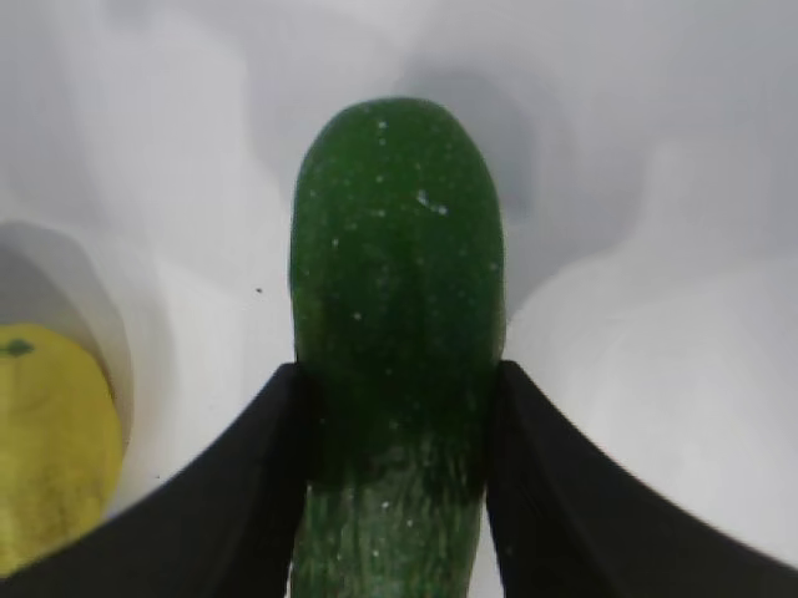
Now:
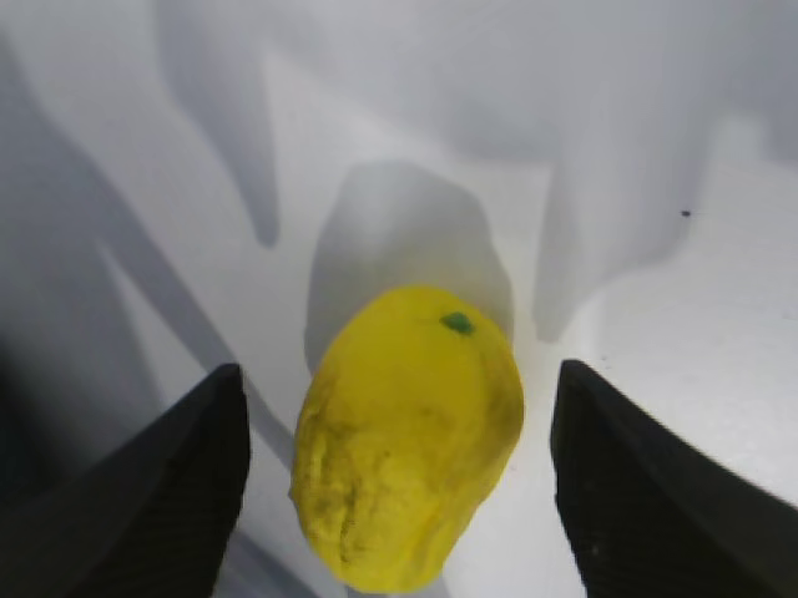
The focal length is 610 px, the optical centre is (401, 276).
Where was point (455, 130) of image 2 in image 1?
[112, 220]
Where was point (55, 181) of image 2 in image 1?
out of view
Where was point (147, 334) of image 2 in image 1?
out of view
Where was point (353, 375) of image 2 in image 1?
out of view
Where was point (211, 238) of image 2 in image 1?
out of view
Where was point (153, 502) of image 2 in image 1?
on the gripper
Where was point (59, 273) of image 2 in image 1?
out of view
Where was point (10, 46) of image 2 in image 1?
out of view
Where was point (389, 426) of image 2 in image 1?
out of view
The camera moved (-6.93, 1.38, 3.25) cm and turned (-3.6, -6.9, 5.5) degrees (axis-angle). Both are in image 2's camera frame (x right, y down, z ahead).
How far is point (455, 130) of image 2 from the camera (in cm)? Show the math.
Same point in image 1: (112, 220)
Lens distortion: small
Without the rotation = (112, 220) rotated by (3.6, 6.9, -5.5) degrees = (190, 208)
Shift in x = 190 - 455 = -265 px
Pixels from centre = 190 - 401 = -211 px
Depth = (focal length * move right - pixels from centre * move ahead) / shift = (610 * (-6.93) - (-211) * 3.25) / (-265) = (-4227.3 - (-685.75)) / (-265) = -3541.55 / (-265) = 13.4 cm
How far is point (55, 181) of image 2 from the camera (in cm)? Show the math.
Same point in image 1: out of view, so can't triangulate
Depth by eye ≈ 17.9 cm
